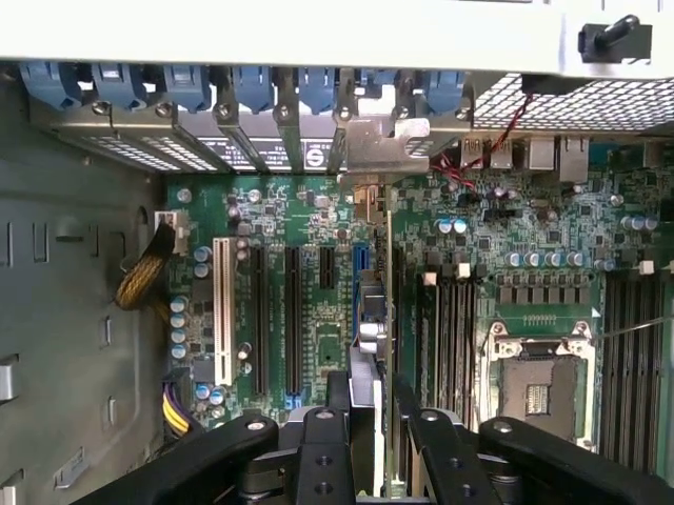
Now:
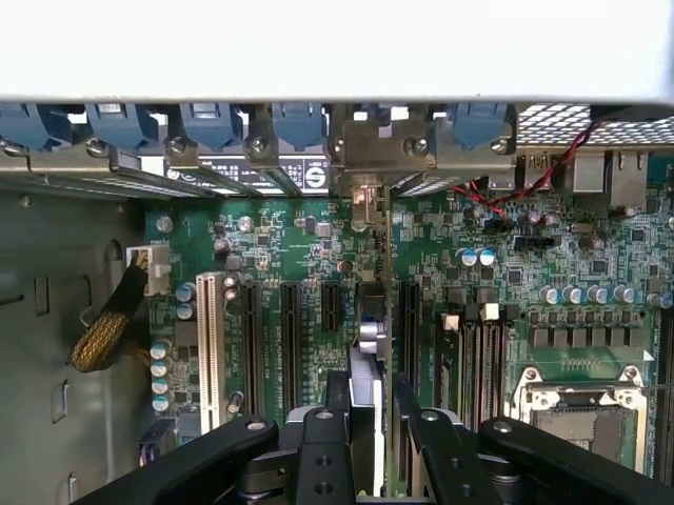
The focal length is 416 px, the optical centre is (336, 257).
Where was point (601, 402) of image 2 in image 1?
[557, 352]
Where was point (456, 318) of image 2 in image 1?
[434, 275]
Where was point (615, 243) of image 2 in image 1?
[567, 216]
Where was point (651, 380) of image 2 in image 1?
[598, 333]
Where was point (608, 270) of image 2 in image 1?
[561, 240]
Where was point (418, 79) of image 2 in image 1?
[402, 54]
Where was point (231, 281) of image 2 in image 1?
[242, 243]
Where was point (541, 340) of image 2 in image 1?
[506, 297]
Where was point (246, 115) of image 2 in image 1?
[276, 87]
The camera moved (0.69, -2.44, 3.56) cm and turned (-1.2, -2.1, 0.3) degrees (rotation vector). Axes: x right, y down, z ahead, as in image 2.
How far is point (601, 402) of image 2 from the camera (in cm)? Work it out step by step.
Same point in image 1: (557, 352)
Lens distortion: small
Without the rotation = (557, 352) rotated by (1.2, 2.1, -0.3) degrees = (576, 344)
Shift in y = 344 - 402 = -58 px
Pixels from centre = 344 - 257 = 87 px
Depth = (focal length · move down - pixels from centre · move ahead) / shift = (416 · (-2.44) - 87 · 3.56) / (-58) = (-1015.04 - 309.72) / (-58) = -1324.76 / (-58) = 22.8 cm
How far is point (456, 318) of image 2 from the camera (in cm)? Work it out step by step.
Same point in image 1: (434, 275)
Lens distortion: small
Without the rotation = (434, 275) rotated by (1.2, 2.1, -0.3) degrees = (450, 266)
Shift in y = 266 - 318 = -52 px
Pixels from centre = 266 - 257 = 9 px
Depth = (focal length · move down - pixels from centre · move ahead) / shift = (416 · (-2.44) - 9 · 3.56) / (-52) = (-1015.04 - 32.04) / (-52) = -1047.08 / (-52) = 20.1 cm
